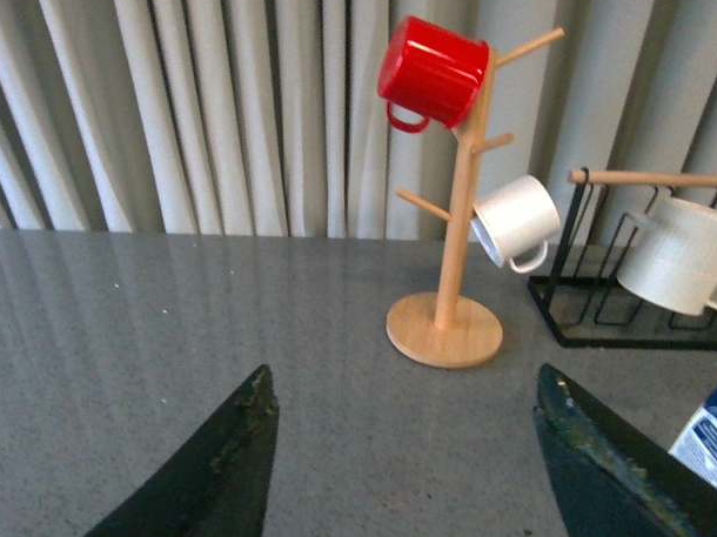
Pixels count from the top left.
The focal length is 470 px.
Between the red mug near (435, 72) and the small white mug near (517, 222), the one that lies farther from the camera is the small white mug.
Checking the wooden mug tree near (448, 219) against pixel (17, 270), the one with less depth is the wooden mug tree near (448, 219).
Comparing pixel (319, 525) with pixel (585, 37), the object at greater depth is pixel (585, 37).
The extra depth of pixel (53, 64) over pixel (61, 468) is 0.249 metres.
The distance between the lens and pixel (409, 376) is 0.464 metres.
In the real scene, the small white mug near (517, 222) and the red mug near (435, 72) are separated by 0.162 metres, point to point.
